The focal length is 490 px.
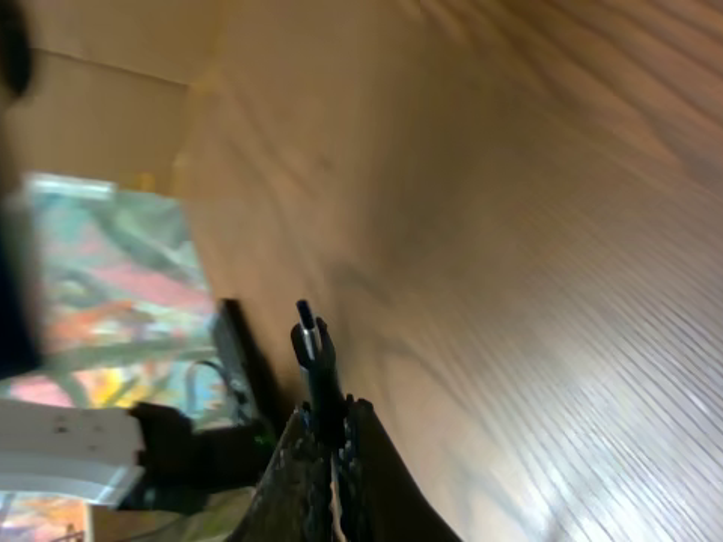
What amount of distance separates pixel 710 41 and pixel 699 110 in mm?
31

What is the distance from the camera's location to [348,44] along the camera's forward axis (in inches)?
17.79

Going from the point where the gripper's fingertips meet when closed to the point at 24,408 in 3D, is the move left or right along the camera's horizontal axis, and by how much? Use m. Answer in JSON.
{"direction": "left", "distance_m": 0.240}

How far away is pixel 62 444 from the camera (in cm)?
34.4

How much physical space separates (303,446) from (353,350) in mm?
349

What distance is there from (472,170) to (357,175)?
126 millimetres

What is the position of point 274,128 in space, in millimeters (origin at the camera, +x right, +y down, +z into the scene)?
(-102, -166, 564)

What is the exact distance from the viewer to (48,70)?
67.9 cm

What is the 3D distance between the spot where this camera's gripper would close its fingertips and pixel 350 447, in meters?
0.018

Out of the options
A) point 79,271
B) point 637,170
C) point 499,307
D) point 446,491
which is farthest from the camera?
point 79,271

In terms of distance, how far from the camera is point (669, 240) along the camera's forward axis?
0.240 meters

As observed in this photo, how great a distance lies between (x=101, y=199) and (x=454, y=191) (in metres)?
0.733

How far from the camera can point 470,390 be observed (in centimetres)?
32.7

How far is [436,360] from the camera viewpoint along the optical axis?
1.154 ft

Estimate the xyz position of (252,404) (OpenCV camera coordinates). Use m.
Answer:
(-0.117, 0.142, 0.513)

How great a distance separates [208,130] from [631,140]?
2.067 feet

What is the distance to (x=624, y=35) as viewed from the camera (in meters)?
0.260

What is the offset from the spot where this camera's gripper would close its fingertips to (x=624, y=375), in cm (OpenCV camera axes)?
(13.8, 1.8, 15.9)

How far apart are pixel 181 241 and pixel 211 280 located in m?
0.329

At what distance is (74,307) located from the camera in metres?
0.967

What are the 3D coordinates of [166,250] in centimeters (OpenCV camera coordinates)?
(-40.3, -4.2, 97.7)

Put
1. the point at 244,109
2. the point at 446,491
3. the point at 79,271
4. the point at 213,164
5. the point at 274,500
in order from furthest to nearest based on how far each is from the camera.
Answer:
the point at 79,271 > the point at 213,164 > the point at 244,109 > the point at 446,491 > the point at 274,500

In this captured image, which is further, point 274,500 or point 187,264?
point 187,264

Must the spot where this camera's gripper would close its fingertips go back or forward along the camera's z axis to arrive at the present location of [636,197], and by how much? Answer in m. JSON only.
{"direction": "forward", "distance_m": 0.158}

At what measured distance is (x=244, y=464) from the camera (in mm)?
455

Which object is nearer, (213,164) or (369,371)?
(369,371)

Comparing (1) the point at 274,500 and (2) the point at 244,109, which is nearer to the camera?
(1) the point at 274,500
